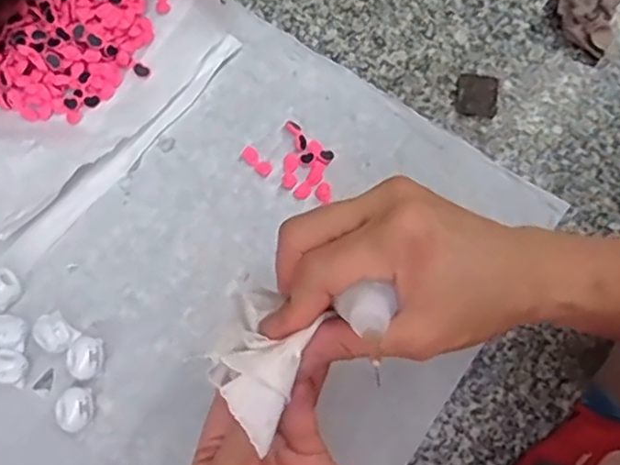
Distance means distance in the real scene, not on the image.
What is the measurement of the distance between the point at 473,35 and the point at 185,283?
281 millimetres

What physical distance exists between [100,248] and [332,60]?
0.211 metres

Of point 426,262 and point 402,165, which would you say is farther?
point 402,165

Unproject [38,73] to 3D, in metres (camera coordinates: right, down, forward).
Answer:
(-0.181, -0.105, 0.419)

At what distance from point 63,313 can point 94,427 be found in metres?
0.075

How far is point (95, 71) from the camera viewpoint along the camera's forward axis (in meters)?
0.426

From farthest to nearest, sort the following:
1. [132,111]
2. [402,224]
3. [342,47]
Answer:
[342,47] → [132,111] → [402,224]

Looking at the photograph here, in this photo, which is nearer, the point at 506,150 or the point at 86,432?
the point at 86,432

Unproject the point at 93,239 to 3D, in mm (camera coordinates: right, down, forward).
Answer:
(-145, 5, 424)

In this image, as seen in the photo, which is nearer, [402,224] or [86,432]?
[402,224]

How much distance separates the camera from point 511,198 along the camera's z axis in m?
0.450

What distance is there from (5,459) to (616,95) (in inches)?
18.98

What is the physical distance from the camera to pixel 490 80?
470 mm

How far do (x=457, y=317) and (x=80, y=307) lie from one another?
256mm

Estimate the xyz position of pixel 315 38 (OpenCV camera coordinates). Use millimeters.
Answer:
(4, -144, 478)

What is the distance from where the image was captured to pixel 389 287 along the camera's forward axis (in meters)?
0.257

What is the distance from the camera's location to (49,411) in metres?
0.390

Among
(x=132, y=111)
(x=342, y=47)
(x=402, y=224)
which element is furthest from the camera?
(x=342, y=47)

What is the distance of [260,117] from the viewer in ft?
1.494

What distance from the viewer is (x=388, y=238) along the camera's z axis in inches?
9.89

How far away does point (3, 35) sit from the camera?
422 mm

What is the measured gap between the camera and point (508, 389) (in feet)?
1.363

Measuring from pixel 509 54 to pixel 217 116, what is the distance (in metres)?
0.221
